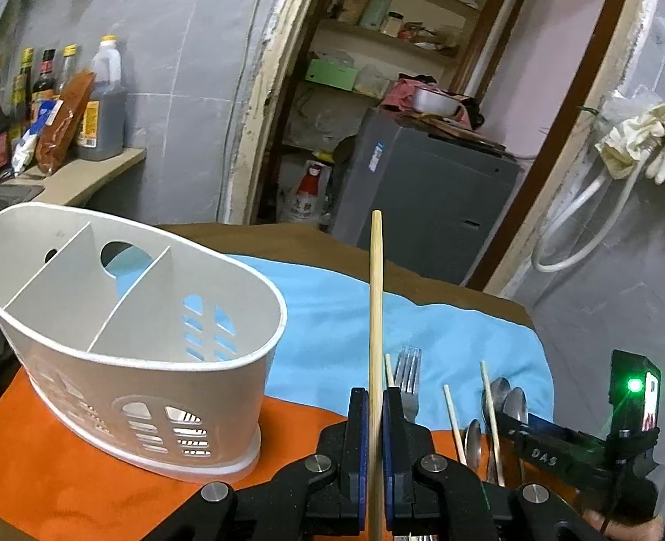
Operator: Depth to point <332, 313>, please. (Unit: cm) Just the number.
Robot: 30
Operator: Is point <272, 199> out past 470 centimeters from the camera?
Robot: No.
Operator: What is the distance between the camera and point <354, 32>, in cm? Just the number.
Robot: 152
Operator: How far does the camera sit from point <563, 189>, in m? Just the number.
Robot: 0.66
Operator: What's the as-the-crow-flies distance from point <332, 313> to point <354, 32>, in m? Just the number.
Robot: 1.85
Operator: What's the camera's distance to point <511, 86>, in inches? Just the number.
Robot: 47
